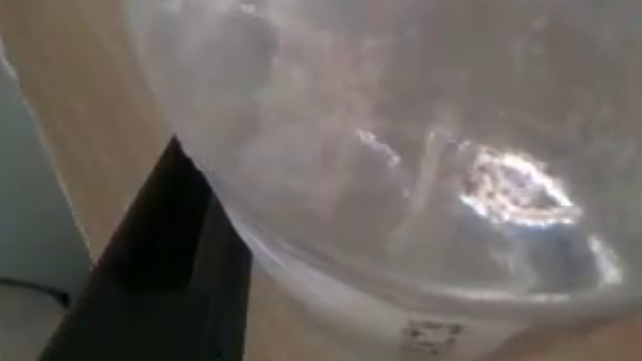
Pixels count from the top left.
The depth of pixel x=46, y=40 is 457 millimeters.
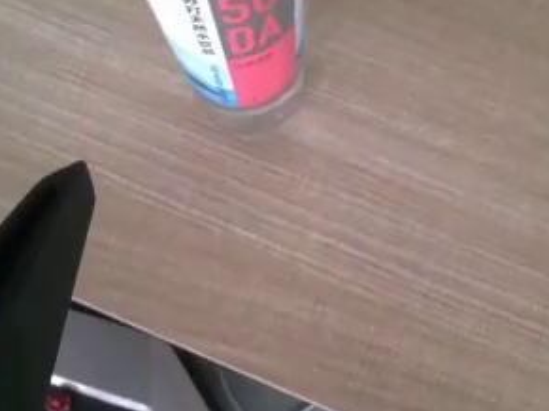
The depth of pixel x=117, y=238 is 320 millimeters.
